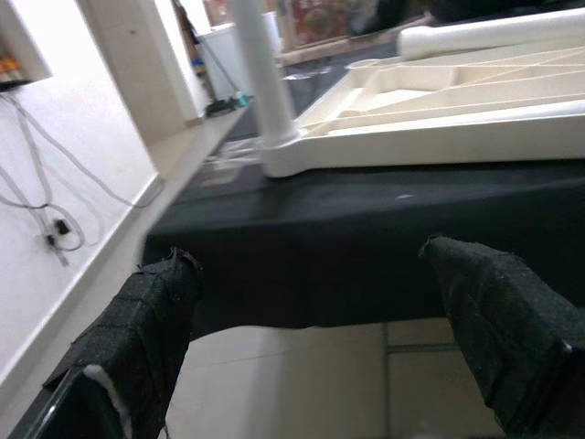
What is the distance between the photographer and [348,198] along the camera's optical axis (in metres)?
0.295

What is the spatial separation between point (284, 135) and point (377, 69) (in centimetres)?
29.6

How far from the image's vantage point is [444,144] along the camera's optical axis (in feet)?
0.940

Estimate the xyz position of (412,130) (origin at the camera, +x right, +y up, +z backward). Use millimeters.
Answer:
(91, 70, -292)

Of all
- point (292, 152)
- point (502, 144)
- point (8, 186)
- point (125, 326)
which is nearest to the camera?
point (125, 326)

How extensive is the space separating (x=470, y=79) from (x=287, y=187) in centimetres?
27.8

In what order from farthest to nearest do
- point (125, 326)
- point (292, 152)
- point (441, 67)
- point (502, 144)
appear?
point (441, 67)
point (292, 152)
point (502, 144)
point (125, 326)

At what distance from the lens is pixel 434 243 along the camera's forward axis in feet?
0.342

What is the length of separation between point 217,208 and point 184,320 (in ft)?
0.812

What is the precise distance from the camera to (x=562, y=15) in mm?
432

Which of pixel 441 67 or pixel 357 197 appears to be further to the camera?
pixel 441 67

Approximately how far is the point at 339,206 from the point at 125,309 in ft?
0.746

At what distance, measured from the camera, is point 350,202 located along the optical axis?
288 mm

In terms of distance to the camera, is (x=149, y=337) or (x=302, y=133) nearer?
(x=149, y=337)

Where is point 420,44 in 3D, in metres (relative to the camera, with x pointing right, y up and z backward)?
(0.175, 0.247, -0.525)

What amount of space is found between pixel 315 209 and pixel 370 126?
0.120m

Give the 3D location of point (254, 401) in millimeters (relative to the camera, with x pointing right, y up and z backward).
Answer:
(-101, -440, -900)

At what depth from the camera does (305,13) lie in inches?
46.66

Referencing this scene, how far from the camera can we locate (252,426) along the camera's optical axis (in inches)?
33.32

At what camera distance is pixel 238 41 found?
30.2 centimetres

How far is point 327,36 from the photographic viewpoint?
1218 millimetres

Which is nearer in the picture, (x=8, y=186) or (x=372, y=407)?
(x=372, y=407)

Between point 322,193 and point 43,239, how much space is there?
4.612ft
